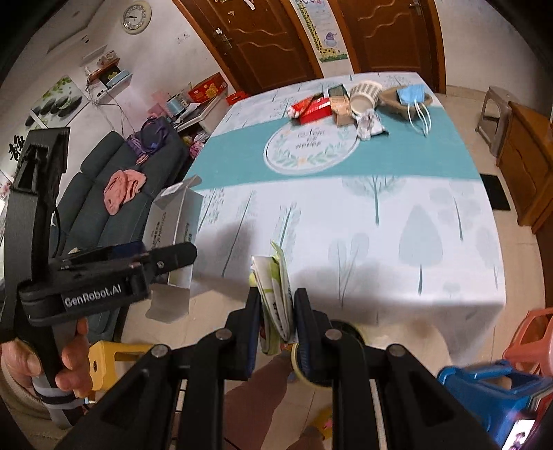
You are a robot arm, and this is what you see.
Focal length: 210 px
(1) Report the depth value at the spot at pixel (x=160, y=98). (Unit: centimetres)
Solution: 186.8 cm or so.
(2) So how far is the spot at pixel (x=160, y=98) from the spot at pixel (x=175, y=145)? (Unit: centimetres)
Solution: Straight line: 98.5 cm.
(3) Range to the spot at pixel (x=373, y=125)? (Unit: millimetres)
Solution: Estimated at 315 mm.
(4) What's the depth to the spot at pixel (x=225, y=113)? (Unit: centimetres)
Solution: It's roughly 186.1 cm from the lens.
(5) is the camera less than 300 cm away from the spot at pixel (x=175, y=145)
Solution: Yes.
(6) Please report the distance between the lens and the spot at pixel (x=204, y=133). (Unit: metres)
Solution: Close to 1.892 m.
